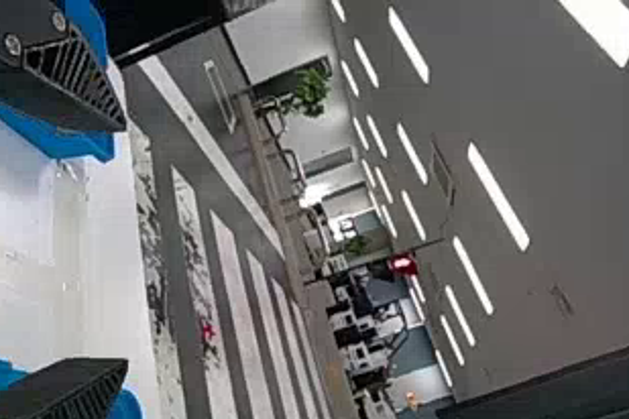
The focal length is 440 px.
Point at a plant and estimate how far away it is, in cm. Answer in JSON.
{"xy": [310, 92], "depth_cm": 860.2}
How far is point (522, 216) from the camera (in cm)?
418.1
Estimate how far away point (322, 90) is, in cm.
856.1
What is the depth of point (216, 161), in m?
5.08
